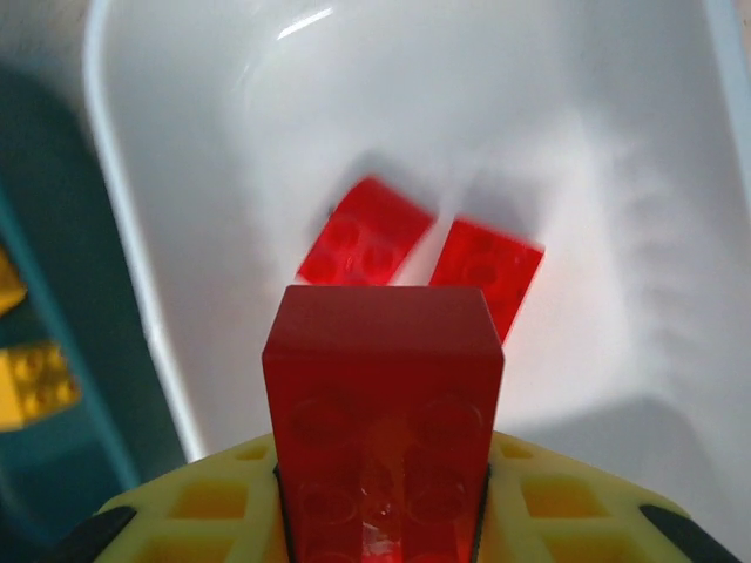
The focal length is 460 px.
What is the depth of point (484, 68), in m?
0.170
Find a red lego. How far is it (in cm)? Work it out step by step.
Position in the image: (384, 374)
Endpoints: (273, 424), (492, 424)
Apparent span = 492 - 273 = 219 px
Real span ~ 3.0 cm
Depth = focal length * real span / apparent span = 460 * 3.0 / 219 = 6.3 cm
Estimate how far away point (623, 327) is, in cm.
16.8
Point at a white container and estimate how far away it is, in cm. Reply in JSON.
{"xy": [582, 126], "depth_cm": 16.5}
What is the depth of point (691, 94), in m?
0.118
